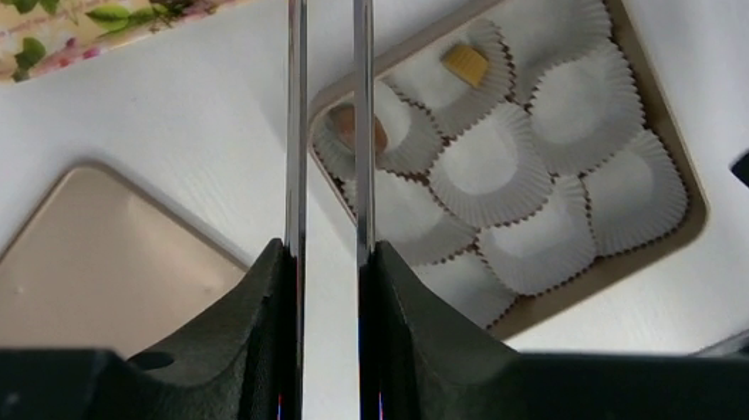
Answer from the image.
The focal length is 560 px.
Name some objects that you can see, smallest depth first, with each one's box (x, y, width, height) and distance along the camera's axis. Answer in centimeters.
caramel colored chocolate: [442, 44, 47, 44], 33.0 cm
caramel colored chocolate: [328, 105, 60, 51], 33.7 cm
white paper cup: [314, 81, 128, 99], 34.3 cm
white paper cup: [387, 20, 126, 116], 34.9 cm
white paper cup: [345, 170, 130, 95], 35.4 cm
white paper cup: [532, 41, 112, 134], 35.6 cm
white paper cup: [429, 104, 122, 124], 36.5 cm
white paper cup: [584, 131, 104, 126], 36.6 cm
white paper cup: [479, 177, 118, 118], 38.2 cm

